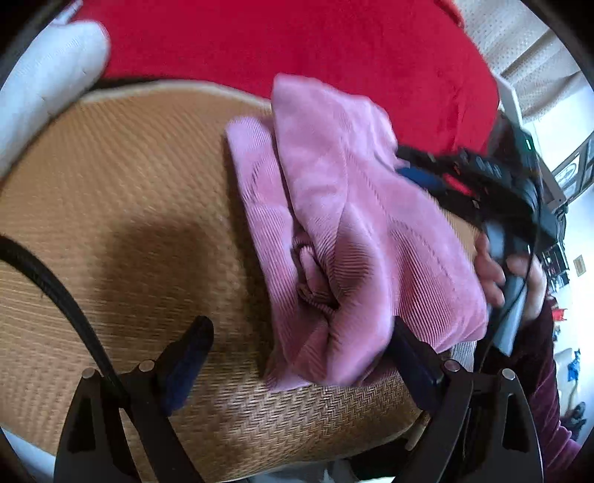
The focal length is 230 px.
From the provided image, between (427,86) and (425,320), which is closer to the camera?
(425,320)

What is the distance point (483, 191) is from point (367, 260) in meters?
0.199

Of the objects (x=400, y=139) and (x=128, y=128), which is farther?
(x=400, y=139)

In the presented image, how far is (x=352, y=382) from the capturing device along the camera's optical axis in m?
0.086

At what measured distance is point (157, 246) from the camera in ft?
0.406

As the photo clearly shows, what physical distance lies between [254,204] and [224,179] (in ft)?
0.196

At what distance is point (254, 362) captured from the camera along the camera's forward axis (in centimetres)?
12.3

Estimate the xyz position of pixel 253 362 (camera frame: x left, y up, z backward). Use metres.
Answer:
(0.026, -0.063, -0.123)

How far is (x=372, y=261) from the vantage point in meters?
0.099

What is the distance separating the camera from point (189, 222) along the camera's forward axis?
0.460 feet

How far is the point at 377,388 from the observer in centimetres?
15.2

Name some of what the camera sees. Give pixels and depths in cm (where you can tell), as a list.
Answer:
- woven straw mat (130,207): 12.4 cm
- pink ribbed garment (334,222): 11.9 cm
- black cable (55,290)

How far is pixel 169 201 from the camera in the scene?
139mm

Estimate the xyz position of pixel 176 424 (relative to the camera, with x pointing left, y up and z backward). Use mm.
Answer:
(66, -93, -86)

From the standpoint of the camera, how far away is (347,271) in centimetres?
10.2

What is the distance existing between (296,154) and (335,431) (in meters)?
0.190

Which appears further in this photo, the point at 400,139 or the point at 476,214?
the point at 400,139

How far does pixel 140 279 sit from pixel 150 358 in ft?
0.152
